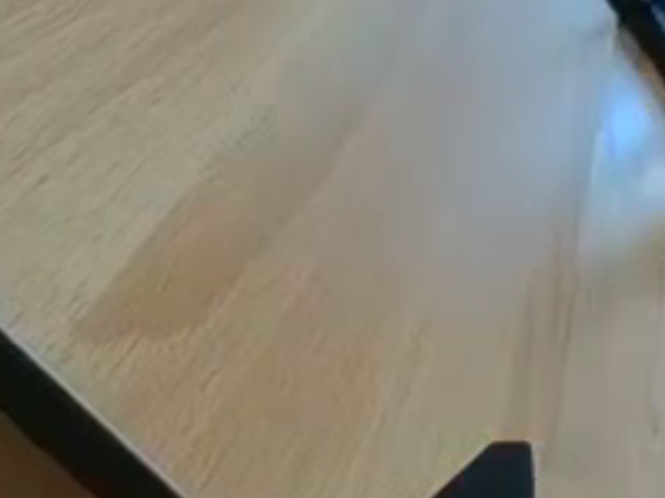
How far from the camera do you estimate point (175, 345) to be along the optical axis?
0.655 ft

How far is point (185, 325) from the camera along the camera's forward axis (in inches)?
8.05

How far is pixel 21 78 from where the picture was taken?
20.0 centimetres

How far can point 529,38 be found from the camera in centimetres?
42.9

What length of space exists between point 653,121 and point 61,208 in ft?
1.82

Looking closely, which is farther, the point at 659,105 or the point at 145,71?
the point at 659,105

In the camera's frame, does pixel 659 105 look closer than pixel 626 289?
No

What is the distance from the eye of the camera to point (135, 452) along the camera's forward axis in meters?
0.18

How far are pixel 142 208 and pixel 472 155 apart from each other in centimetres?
14.9

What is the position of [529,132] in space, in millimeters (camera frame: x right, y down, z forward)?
(71, -42, 384)

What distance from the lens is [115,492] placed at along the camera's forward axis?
18.1 centimetres

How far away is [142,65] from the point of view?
22.9 cm

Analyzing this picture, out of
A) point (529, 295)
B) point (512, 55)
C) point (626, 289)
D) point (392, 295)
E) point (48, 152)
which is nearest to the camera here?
point (48, 152)

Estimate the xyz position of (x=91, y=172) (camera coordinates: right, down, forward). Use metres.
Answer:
(-0.042, -0.014, 0.204)

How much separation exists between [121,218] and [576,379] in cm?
26.4

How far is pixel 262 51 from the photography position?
0.875ft

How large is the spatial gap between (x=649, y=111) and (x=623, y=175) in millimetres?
123

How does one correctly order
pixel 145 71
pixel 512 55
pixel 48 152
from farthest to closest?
pixel 512 55, pixel 145 71, pixel 48 152

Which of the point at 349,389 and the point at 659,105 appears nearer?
the point at 349,389

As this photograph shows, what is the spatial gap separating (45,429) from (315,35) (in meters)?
0.15

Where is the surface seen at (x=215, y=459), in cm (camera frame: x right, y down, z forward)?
(-2.0, 3.7, 19.4)

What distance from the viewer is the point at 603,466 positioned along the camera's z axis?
16.05 inches

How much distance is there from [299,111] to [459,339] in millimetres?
71
